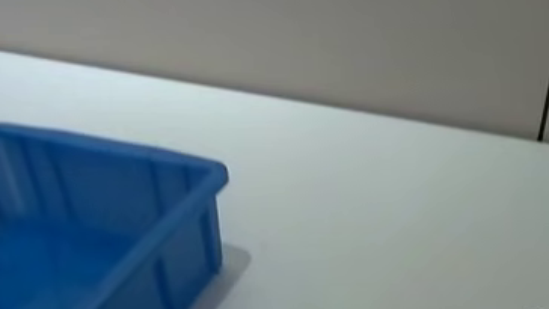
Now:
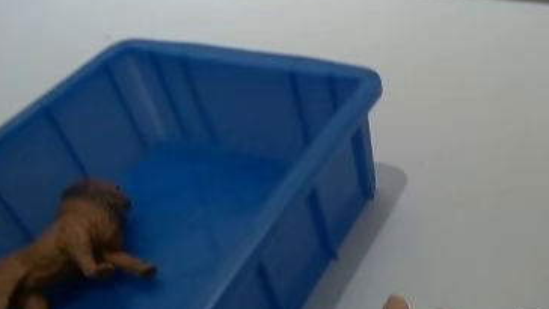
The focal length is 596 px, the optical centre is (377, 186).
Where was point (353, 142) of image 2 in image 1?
[201, 222]
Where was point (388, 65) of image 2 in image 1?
[245, 159]
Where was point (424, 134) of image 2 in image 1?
[270, 220]
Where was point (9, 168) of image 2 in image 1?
out of view
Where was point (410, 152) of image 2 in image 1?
[257, 235]
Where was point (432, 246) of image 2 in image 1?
out of view
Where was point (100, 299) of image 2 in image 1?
out of view
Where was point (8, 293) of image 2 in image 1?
out of view
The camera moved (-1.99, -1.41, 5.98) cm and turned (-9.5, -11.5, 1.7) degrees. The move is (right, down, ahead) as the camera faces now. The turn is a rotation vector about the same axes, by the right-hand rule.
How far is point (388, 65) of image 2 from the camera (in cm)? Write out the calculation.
Same point in image 1: (245, 159)
Lens distortion: small
With the camera's turn undone = (245, 159) rotated by (9.5, 11.5, -1.7) degrees = (363, 62)
Parallax in x = 363 - 388 = -25 px
Pixels from centre = 363 - 377 = -14 px
Depth = (focal length * move right - pixels from centre * move ahead) / parallax = (596 * (-1.99) - (-14) * 5.98) / (-25) = (-1186.04 - (-83.72)) / (-25) = -1102.32 / (-25) = 44.1 cm
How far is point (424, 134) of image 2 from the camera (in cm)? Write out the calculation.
Same point in image 1: (270, 220)
Lens distortion: small
With the camera's turn undone = (270, 220) rotated by (9.5, 11.5, -1.7) degrees = (390, 122)
Parallax in x = 390 - 424 = -34 px
Pixels from centre = 390 - 377 = 13 px
Depth = (focal length * move right - pixels from centre * move ahead) / parallax = (596 * (-1.99) - 13 * 5.98) / (-34) = (-1186.04 - 77.74) / (-34) = -1263.78 / (-34) = 37.2 cm
